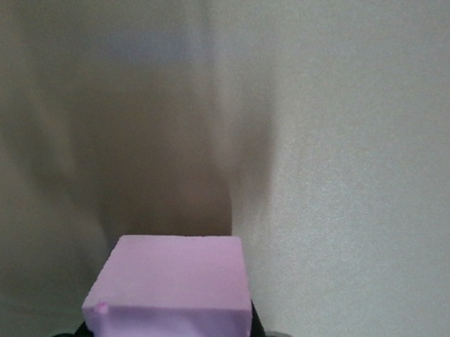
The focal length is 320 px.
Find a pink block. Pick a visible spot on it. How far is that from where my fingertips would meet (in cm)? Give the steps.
Where the fingertips would meet: at (177, 322), depth: about 16.4 cm
Pink block: at (168, 311), depth: about 11.4 cm
Ahead = object depth - fingertip depth = 11.4 - 16.4 = -5.0 cm
Right of the fingertips: about 0.0 cm
Down from the fingertips: about -2.3 cm
Distance = sqrt(ahead^2 + right^2 + down^2) = sqrt((-5.0)^2 + 0.0^2 + (-2.3)^2) = 5.5 cm
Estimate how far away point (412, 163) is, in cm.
15.6
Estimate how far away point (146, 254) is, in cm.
14.8
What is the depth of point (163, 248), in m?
0.153
